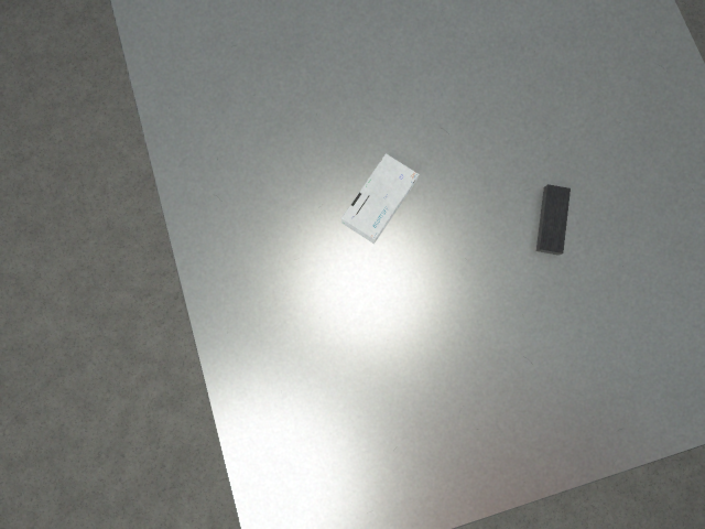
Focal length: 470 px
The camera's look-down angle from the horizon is 80 degrees.
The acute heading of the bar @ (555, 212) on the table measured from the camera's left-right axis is 79 degrees.
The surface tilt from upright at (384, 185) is 90 degrees.
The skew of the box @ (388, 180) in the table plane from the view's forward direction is 35 degrees.
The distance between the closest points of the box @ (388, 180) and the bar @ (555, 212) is 154 mm.
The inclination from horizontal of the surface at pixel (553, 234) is 0 degrees.
